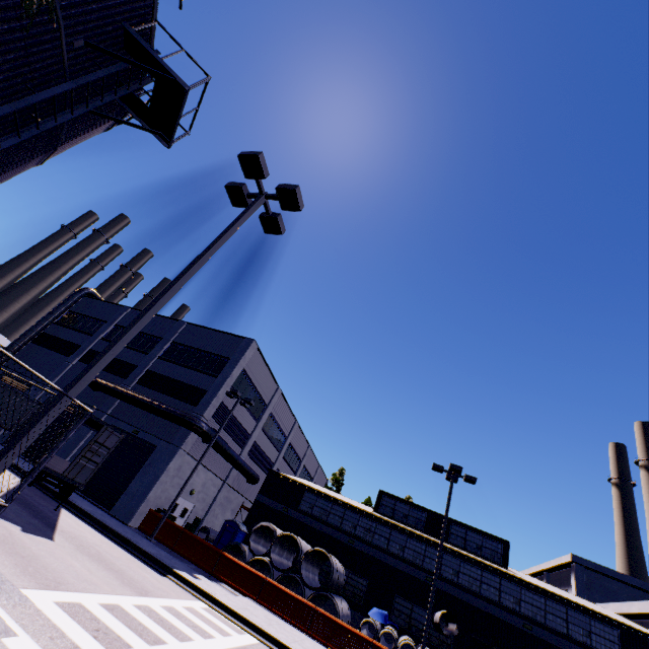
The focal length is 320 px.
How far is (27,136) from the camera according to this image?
7.96 metres

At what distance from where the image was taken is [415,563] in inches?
945

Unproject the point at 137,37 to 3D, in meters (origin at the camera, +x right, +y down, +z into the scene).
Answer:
(-4.95, -7.61, 8.59)

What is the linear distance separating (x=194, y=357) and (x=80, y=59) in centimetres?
2316

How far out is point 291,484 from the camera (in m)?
29.1

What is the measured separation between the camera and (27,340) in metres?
32.6

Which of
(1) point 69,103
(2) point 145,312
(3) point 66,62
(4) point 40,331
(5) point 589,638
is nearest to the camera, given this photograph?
(2) point 145,312

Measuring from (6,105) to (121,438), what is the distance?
12.2 m

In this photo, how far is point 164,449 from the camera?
23016 millimetres

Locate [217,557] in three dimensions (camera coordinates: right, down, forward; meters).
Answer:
(-6.14, 13.35, 18.61)

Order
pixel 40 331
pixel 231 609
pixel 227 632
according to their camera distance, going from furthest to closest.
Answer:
1. pixel 40 331
2. pixel 231 609
3. pixel 227 632

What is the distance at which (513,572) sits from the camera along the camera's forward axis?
25406 mm

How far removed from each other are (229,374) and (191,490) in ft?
29.9

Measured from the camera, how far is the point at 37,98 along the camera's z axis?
292 inches

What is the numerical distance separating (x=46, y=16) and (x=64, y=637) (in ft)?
40.4

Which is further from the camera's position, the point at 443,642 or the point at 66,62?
the point at 443,642

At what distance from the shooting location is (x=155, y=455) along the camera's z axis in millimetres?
22828

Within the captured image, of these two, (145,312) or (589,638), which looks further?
(589,638)

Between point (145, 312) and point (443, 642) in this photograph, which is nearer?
point (145, 312)

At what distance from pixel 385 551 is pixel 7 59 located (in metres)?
31.1

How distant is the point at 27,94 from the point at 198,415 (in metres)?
20.7

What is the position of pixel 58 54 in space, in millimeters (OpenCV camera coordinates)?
(-6223, -6318, 7586)

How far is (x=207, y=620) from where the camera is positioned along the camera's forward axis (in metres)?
11.2
